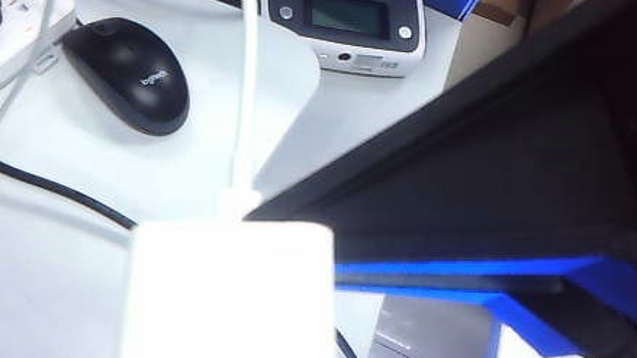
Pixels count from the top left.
Taking the camera as the origin, where is the black mouse? Express it as x, y, z in mm along x right, y down, z forward.
(-108, -61, 457)
